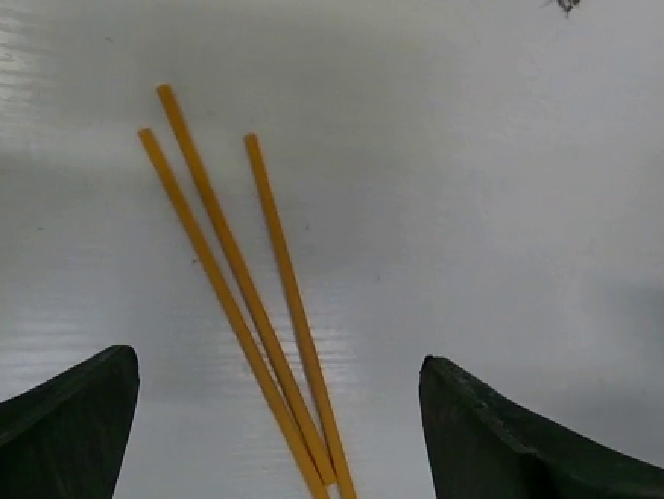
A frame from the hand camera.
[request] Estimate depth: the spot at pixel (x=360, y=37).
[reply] 22.7 cm
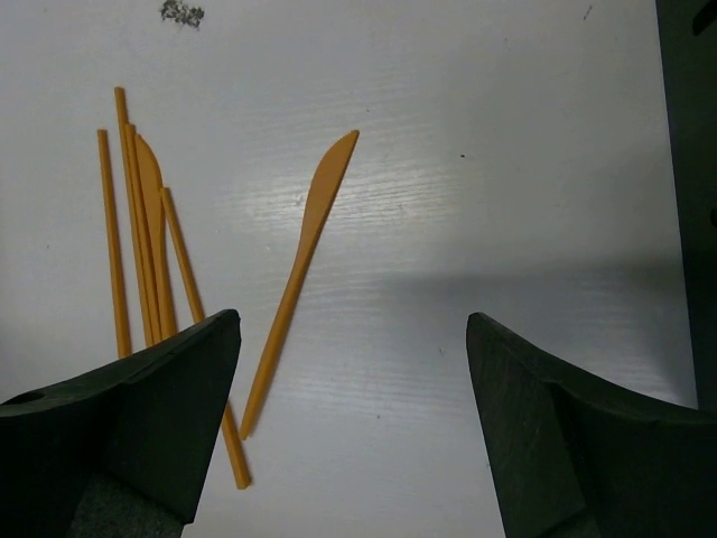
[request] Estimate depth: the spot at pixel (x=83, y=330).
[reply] 29.8 cm
